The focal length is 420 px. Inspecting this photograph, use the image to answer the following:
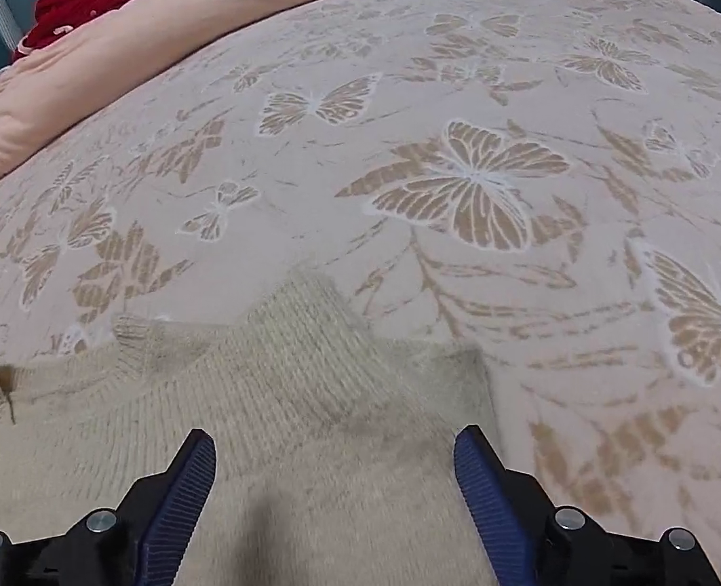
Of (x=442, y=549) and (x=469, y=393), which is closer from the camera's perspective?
(x=442, y=549)

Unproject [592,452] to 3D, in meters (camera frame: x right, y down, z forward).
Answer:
(0.092, 0.060, 0.139)

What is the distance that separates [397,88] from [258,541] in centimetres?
37.7

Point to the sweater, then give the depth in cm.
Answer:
(332,404), 16.6 cm

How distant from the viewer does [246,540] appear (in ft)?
0.449

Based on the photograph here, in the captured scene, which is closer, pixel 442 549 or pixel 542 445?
pixel 442 549

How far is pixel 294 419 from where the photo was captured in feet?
0.547

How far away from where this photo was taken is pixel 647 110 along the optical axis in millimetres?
277

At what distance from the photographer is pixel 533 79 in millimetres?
337

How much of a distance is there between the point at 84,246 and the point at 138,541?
1.201 ft

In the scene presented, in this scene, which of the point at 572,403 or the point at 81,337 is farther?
the point at 81,337

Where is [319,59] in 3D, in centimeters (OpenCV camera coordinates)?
(-4.8, -29.9, 47.7)

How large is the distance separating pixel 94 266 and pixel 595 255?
371mm

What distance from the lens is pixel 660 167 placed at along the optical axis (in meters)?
0.231

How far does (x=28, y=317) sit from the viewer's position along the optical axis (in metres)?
0.302

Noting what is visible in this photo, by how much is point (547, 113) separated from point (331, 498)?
1.028 feet

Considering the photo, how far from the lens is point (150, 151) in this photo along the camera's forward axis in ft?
1.419

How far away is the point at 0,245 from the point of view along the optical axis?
0.450 metres
